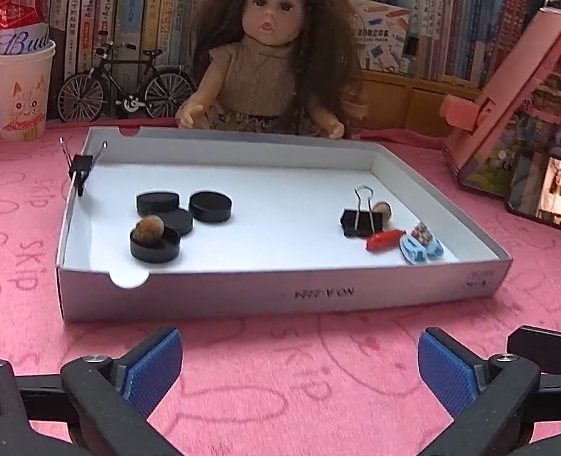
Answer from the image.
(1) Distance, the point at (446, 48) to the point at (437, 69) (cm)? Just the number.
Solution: 4.0
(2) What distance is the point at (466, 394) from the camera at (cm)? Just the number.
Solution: 9.9
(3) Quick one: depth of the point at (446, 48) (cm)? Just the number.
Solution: 67.3
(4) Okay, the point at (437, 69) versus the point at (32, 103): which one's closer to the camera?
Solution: point at (32, 103)
